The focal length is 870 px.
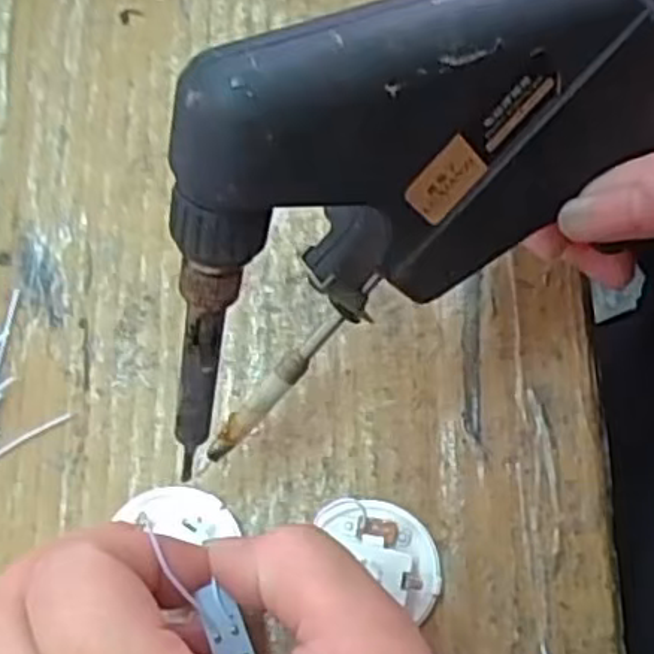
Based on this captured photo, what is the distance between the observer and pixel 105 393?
0.258m

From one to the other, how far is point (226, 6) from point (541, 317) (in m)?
0.146

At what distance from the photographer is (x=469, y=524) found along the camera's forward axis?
239 millimetres

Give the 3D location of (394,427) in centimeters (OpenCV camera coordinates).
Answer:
(2.0, 3.0, 25.1)

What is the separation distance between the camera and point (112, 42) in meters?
0.300

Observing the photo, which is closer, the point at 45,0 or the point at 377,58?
the point at 377,58

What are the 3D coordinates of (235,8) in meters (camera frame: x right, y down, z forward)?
(-0.029, -0.103, 0.302)

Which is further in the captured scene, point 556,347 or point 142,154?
point 142,154

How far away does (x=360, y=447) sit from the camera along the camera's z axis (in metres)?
0.249

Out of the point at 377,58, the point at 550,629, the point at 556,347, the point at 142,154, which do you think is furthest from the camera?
the point at 142,154

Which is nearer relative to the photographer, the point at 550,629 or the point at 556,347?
the point at 550,629

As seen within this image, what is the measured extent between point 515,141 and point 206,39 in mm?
146

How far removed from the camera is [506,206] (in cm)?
20.0

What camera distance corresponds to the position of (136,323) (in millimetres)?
266

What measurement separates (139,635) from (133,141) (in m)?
0.170

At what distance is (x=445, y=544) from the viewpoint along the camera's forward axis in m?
0.237

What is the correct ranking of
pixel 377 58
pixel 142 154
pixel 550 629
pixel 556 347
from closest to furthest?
1. pixel 377 58
2. pixel 550 629
3. pixel 556 347
4. pixel 142 154

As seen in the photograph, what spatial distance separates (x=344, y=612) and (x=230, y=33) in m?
0.200

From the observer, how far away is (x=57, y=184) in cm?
28.2

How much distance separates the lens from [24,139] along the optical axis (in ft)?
0.944

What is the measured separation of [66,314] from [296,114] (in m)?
0.133

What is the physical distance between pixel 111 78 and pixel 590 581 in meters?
0.214

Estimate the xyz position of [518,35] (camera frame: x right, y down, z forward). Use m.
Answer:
(0.037, -0.056, 0.173)
